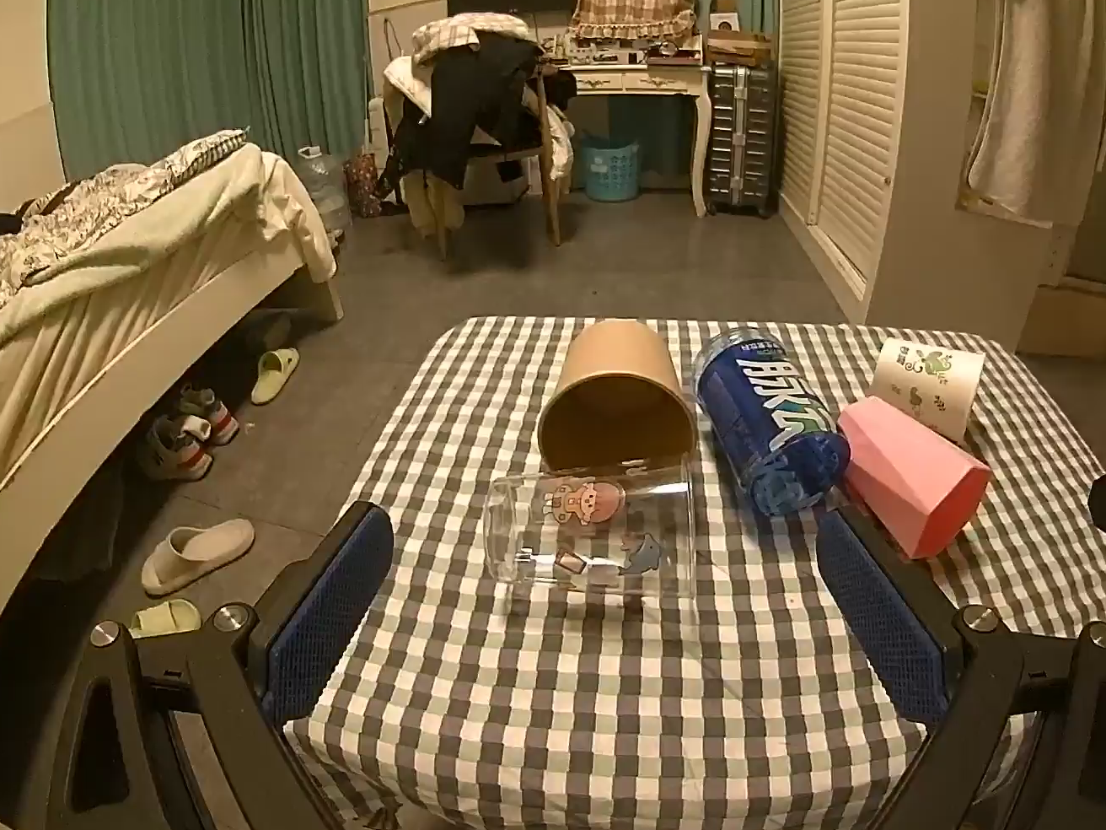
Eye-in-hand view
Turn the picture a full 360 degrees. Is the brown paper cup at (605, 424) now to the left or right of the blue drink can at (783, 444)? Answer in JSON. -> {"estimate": "left"}
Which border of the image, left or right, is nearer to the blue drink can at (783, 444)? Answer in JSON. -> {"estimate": "right"}
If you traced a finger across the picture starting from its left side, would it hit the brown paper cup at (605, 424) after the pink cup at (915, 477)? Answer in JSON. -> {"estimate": "no"}
